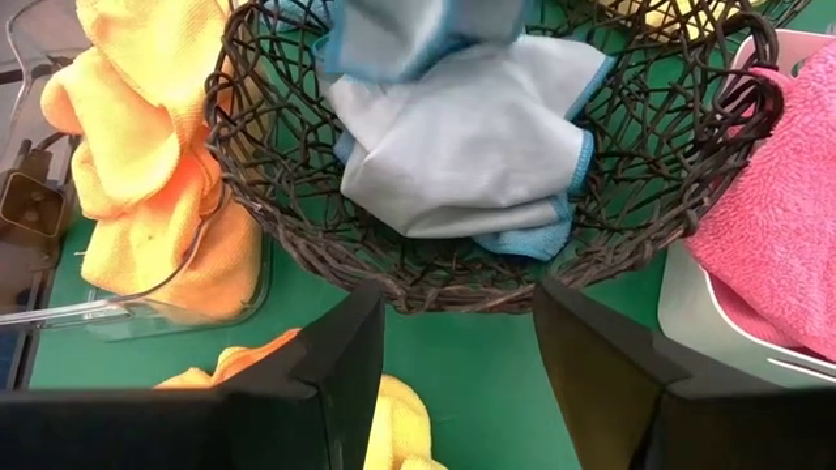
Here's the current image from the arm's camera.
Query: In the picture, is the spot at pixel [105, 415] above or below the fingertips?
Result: In the picture, the spot at pixel [105, 415] is below the fingertips.
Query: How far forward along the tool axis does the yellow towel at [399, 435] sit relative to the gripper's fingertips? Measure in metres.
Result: 0.072m.
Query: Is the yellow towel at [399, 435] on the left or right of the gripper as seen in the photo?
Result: Looks like left.
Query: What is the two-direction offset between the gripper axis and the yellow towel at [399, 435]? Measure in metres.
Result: Go 0.020m to the left and 0.118m down.
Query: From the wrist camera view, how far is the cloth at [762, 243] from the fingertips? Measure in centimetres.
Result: I'd put it at 17.3cm.
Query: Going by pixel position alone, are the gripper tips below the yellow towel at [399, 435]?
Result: No.
